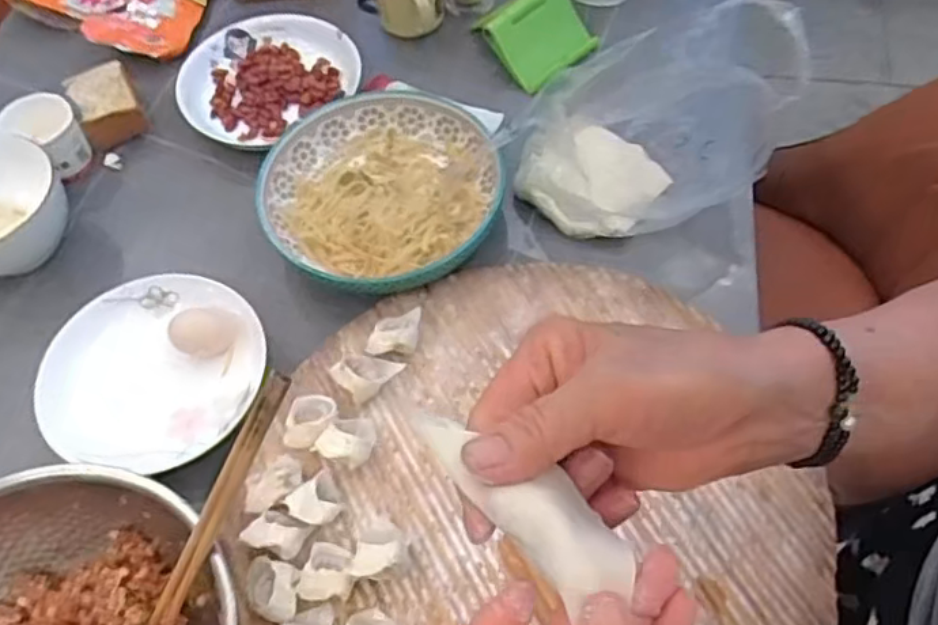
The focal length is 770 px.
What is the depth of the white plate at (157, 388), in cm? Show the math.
Edge pixels: (35, 375), (264, 374)
True size ≈ 18.3 cm
Size in pixels = √((264 − 35)² + (375 − 374)²) = 229 px
Distance = focal length × true size ÷ size in pixels = 770 × 18.3 ÷ 229 = 61.5 cm
